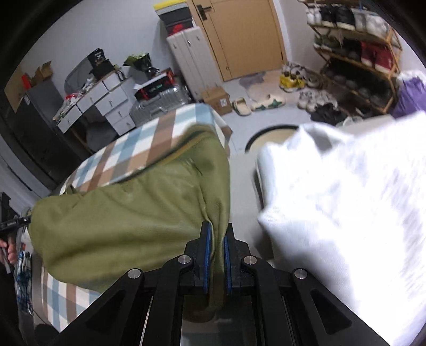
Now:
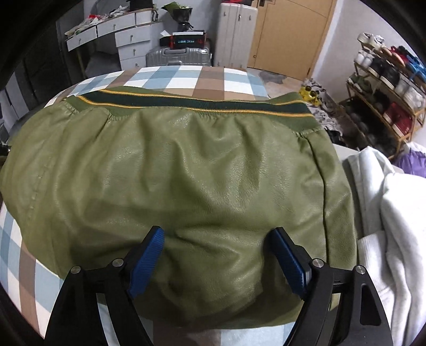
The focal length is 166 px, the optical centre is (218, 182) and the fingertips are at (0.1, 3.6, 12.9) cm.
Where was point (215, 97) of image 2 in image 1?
[161, 151]
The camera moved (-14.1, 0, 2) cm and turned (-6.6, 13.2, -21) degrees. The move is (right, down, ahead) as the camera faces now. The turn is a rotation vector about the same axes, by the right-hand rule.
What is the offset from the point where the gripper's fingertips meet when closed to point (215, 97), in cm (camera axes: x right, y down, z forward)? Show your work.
Same point in image 1: (161, 151)
Lens distortion: small
With the camera's turn undone = (161, 151) rotated by (6.6, -13.2, 21) degrees = (133, 97)
Parallax in x = 133 − 215 = -82 px
Pixels from centre = 133 − 218 = -85 px
Depth = (focal length × move right − pixels from centre × move ahead) ÷ parallax = (166 × (-14.1) − (-85) × 2) ÷ (-82) = (-2340.6 − (-170)) ÷ (-82) = -2170.6 ÷ (-82) = 26.5 cm
Right of the camera ≈ -0.5 cm
Down from the camera ≈ -15.1 cm
From the fingertips = (right, down, depth) − fingertips = (-0.5, -15.1, 26.5) − (0.1, 3.6, 12.9) = (-0.6, -18.7, 13.6) cm
Between the fingers? no
